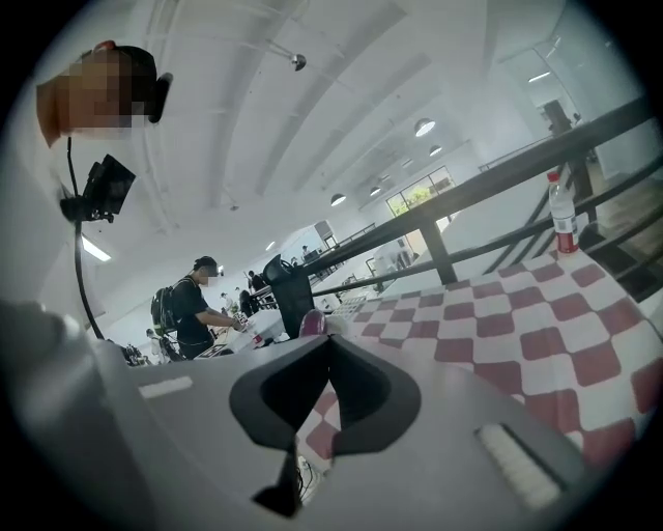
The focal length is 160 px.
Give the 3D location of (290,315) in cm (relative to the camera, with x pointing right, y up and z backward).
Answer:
(-31.5, -40.5, -112.5)

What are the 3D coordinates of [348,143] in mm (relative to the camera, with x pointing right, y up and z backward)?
(466, 3441, -3935)

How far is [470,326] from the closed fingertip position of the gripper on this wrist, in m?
0.425

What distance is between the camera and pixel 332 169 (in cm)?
482.9

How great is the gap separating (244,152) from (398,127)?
14.179ft

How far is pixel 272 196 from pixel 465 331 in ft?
18.147

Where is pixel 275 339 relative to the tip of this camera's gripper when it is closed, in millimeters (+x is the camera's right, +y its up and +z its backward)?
(-472, -595, -1082)

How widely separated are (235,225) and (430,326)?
17.116ft

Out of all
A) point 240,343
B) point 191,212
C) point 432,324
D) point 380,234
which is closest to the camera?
point 432,324

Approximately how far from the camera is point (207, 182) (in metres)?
2.881

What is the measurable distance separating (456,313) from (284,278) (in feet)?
3.180

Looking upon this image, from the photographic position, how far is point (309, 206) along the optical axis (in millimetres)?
5336

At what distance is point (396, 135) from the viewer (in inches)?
157.37

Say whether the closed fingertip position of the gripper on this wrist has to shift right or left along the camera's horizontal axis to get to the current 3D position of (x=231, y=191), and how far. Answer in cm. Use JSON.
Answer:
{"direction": "left", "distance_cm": 272.9}

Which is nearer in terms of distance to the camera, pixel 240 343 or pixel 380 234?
pixel 380 234

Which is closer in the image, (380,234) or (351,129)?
(380,234)

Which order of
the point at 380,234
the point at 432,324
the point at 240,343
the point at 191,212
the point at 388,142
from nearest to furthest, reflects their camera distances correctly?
1. the point at 432,324
2. the point at 380,234
3. the point at 240,343
4. the point at 191,212
5. the point at 388,142

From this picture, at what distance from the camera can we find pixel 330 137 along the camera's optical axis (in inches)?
139.79

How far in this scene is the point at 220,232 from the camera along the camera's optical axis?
4051 mm

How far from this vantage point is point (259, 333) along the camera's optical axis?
3.734 ft

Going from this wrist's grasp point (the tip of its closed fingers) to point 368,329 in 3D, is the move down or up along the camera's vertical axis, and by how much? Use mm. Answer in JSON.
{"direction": "down", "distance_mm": 194}

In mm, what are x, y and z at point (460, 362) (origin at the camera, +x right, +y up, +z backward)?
(273, -215, -245)

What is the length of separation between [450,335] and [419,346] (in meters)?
0.086

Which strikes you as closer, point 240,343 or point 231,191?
point 240,343

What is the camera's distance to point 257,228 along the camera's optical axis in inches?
180.97

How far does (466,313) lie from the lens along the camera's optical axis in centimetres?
35.0

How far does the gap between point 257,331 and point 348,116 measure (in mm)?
4680
